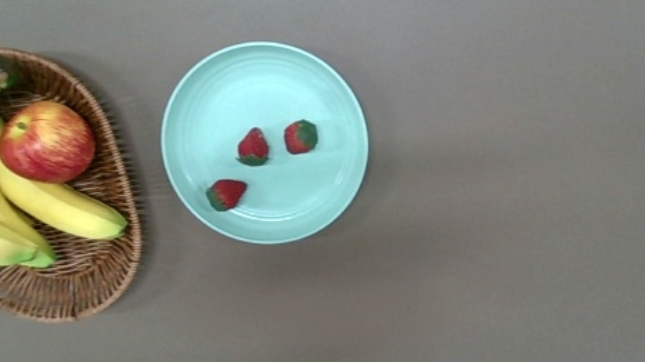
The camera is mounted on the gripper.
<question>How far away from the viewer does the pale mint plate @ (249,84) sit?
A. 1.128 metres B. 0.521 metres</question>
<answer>B. 0.521 metres</answer>
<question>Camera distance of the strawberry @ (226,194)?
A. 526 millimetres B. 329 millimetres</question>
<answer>A. 526 millimetres</answer>
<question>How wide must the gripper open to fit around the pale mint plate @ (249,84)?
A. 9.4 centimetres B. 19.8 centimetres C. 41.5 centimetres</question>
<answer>B. 19.8 centimetres</answer>
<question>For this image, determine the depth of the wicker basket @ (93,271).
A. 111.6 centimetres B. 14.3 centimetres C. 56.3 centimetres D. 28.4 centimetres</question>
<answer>C. 56.3 centimetres</answer>
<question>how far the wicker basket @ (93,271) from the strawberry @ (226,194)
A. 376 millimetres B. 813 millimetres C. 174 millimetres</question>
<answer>C. 174 millimetres</answer>
